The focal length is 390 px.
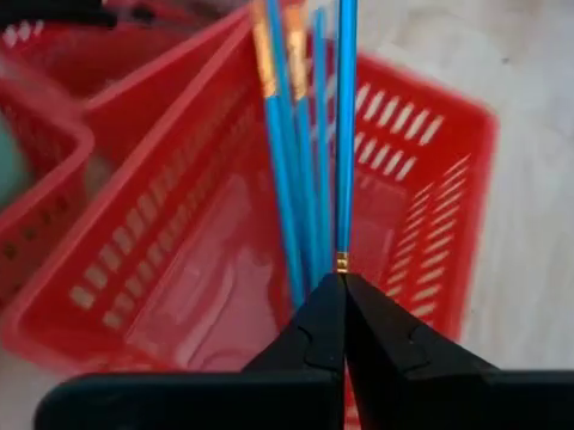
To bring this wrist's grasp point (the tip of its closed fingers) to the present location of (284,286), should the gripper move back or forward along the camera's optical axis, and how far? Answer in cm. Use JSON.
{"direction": "forward", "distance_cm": 5.9}

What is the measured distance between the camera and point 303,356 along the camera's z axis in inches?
2.43

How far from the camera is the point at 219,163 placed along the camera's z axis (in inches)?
7.04

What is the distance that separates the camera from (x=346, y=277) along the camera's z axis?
0.337 feet

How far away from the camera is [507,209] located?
20.9 cm

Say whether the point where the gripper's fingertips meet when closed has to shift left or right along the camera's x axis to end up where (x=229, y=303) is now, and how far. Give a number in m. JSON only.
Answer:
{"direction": "left", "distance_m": 0.038}

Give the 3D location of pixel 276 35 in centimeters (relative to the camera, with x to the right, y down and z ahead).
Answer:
(-0.4, -7.4, 16.0)

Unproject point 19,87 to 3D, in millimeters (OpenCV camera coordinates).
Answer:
(-86, -41, 128)

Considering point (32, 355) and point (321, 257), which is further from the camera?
point (321, 257)

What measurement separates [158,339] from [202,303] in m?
0.021

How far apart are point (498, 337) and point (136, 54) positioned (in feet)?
0.692

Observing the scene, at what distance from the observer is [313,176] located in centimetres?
14.5

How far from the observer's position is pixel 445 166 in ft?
0.566

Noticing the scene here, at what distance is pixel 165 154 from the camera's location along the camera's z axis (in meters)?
0.137

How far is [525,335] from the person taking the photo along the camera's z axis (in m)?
0.177

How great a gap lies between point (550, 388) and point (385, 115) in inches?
6.19

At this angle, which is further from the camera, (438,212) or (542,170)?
(542,170)

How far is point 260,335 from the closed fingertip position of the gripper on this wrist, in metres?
0.062

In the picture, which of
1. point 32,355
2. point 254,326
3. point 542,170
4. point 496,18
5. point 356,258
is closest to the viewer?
point 32,355

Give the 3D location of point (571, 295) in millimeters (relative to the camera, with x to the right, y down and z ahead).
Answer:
(145, 41, 190)

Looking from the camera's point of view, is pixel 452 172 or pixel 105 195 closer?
pixel 105 195

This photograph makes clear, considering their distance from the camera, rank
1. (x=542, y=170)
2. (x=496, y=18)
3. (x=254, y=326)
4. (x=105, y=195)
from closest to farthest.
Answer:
(x=105, y=195), (x=254, y=326), (x=542, y=170), (x=496, y=18)

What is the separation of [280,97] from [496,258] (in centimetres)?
13.6

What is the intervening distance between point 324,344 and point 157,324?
10.7 centimetres

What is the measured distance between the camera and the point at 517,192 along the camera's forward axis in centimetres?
21.5

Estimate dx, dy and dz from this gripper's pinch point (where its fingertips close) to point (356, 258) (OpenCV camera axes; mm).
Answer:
(18, 0, 72)

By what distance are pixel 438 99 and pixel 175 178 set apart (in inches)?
4.46
